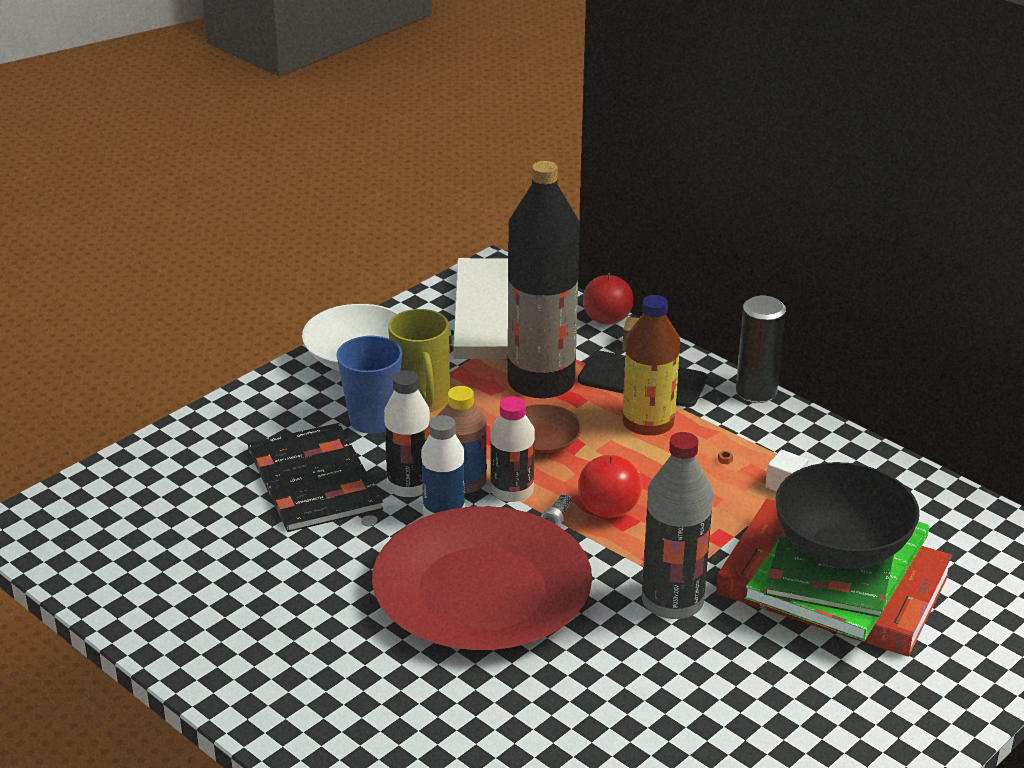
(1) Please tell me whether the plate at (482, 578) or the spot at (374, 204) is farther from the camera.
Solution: the spot at (374, 204)
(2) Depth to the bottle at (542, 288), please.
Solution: 7.5 feet
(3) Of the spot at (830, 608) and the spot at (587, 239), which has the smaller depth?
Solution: the spot at (830, 608)
